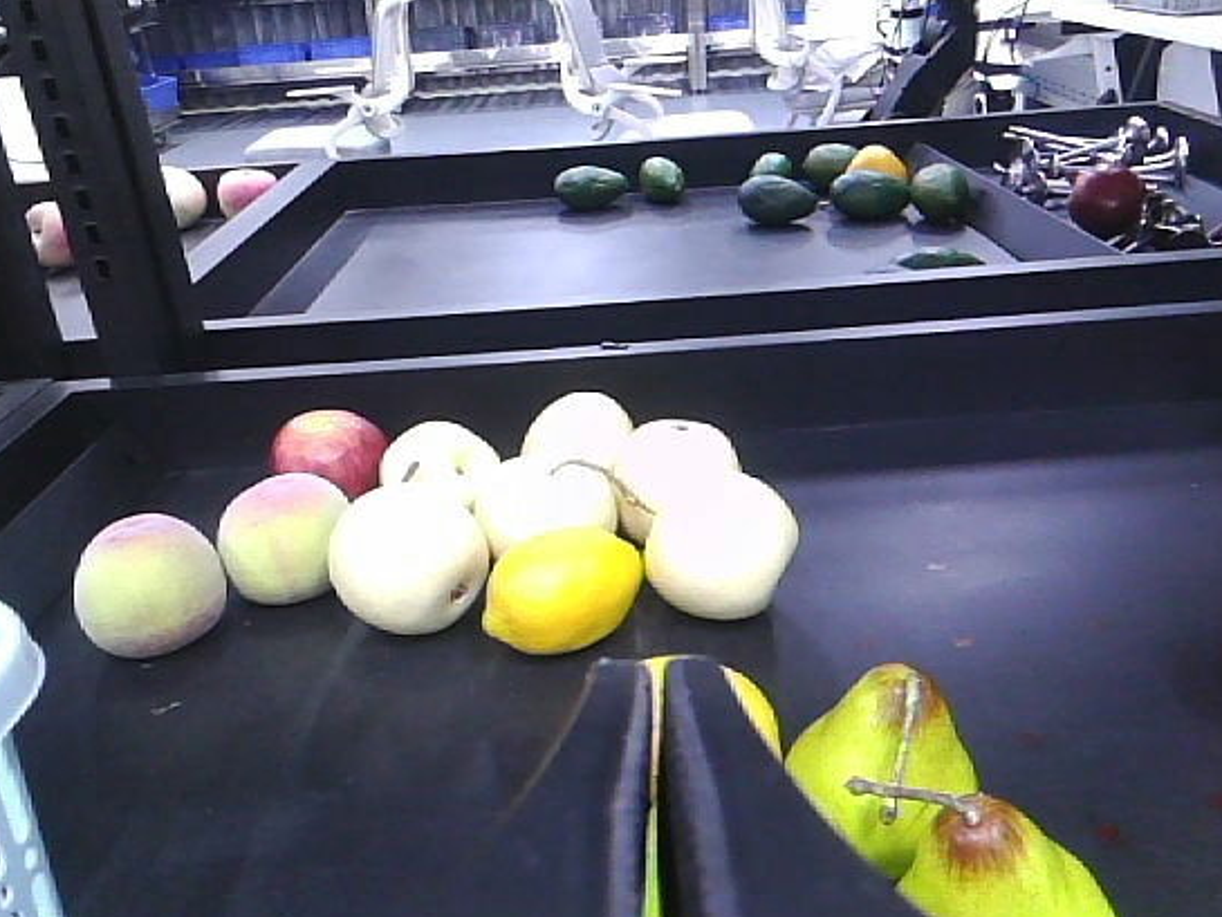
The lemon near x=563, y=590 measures 8.3 centimetres across.
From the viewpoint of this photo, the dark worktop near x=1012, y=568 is 65.2 centimetres away.
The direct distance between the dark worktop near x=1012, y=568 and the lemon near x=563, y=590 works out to 26.8 centimetres.
